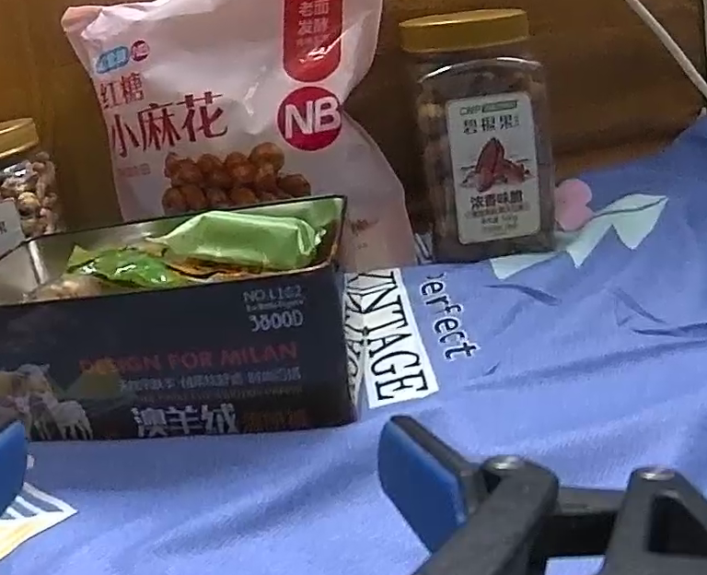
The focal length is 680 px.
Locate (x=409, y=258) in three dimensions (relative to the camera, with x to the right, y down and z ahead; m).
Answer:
(0.039, -0.020, 0.483)

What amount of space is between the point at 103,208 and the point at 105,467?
0.958ft

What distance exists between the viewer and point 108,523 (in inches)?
10.38

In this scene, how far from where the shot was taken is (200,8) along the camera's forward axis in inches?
17.19

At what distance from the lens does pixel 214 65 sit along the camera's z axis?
0.445 metres

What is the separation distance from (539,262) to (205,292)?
24.1 centimetres

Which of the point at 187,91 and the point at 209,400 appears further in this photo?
the point at 187,91

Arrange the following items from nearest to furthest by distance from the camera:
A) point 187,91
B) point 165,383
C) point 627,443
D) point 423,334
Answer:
point 627,443
point 165,383
point 423,334
point 187,91

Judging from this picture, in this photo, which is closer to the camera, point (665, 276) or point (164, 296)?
point (164, 296)

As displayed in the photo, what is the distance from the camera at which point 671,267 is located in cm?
40.2

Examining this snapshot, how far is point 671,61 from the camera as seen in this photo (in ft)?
1.764

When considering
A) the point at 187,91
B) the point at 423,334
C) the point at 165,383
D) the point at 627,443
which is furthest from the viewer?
the point at 187,91

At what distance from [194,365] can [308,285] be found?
6.4 cm

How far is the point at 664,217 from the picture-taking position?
1.510 feet

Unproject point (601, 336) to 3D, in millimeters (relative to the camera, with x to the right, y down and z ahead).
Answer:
(134, 26, 352)

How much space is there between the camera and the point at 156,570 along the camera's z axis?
0.238 meters

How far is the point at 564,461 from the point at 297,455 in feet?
0.362

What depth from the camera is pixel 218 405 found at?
0.302 metres

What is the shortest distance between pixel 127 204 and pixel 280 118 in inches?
5.51

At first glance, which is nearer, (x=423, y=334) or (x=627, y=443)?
(x=627, y=443)

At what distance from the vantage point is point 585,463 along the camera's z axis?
258 mm

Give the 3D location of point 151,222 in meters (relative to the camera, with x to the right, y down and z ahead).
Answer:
(-0.121, -0.039, 0.402)

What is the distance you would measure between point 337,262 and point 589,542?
0.219 meters
